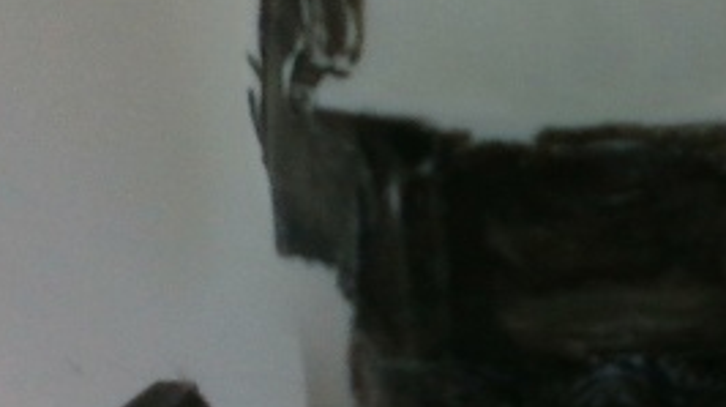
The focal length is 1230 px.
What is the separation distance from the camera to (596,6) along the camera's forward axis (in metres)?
0.089

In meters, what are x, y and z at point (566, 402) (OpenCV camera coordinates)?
(0.016, 0.015, 0.095)

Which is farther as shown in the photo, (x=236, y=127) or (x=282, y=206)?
(x=236, y=127)

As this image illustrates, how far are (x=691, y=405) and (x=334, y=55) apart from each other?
3.9 cm

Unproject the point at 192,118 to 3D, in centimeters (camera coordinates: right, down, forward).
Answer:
(-1.9, -0.9, 14.0)

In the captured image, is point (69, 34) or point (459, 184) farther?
point (69, 34)

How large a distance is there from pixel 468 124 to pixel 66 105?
0.063 meters

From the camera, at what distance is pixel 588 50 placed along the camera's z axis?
0.090m

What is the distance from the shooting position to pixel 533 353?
3.71 inches

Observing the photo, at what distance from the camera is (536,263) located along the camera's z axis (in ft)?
0.304

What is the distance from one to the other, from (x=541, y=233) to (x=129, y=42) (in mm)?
63

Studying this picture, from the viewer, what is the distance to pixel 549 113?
90mm

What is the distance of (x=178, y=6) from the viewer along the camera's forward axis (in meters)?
0.136

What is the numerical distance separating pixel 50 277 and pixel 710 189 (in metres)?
0.082

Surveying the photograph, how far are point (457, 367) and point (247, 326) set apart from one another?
0.056 m

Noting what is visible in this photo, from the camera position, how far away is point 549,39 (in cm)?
9.0

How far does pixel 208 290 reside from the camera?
0.146 meters

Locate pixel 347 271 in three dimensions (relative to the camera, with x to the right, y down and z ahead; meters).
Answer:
(-0.001, 0.005, 0.097)

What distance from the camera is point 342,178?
0.095 meters

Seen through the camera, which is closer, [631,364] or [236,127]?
[631,364]
